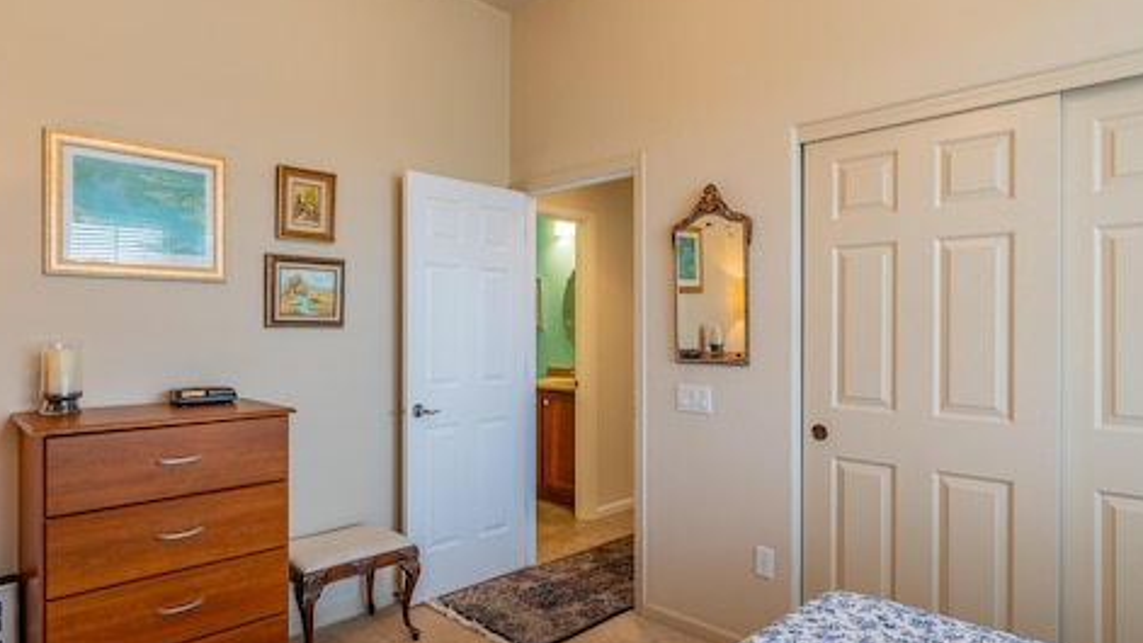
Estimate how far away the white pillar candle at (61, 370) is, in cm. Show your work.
Edge pixels: (61, 342), (61, 398)
Real size ≈ 18.4 cm
Size in pixels = 398 − 342 = 56 px
Focal length ≈ 680 px
Depth = focal length × real size ÷ size in pixels = 680 × 18.4 ÷ 56 = 223.4 cm
